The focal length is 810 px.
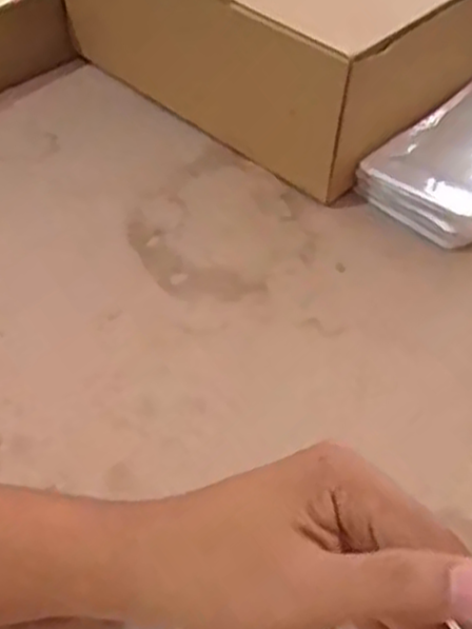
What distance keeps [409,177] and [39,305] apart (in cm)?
23.5

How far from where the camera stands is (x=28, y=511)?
30.8cm

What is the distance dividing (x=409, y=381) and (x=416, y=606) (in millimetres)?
187

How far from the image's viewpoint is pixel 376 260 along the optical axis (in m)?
0.479

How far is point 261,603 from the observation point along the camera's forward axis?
0.263m

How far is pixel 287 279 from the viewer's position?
0.460m

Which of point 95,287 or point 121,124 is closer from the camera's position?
point 95,287

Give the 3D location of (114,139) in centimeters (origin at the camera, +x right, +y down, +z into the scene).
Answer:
(-8.4, -12.1, 54.8)

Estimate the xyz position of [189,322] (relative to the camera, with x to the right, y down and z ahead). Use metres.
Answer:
(-0.026, 0.005, 0.443)

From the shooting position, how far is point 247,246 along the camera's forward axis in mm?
478

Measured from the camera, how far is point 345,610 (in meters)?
0.259

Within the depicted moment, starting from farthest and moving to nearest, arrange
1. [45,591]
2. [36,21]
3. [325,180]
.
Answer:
[36,21] → [325,180] → [45,591]

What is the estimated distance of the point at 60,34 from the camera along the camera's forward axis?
58.1 centimetres

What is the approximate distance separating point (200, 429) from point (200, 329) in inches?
2.46

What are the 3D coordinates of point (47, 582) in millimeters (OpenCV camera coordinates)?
(-70, 100, 300)

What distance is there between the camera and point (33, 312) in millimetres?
439

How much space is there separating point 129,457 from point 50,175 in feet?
0.695

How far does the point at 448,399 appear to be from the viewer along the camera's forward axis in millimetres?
420

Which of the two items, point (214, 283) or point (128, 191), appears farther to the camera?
point (128, 191)

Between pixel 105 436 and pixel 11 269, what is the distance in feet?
0.407

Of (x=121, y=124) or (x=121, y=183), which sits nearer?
(x=121, y=183)

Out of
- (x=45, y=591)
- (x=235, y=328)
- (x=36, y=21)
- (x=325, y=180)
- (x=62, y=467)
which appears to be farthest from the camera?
(x=36, y=21)

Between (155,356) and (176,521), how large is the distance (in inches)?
5.70
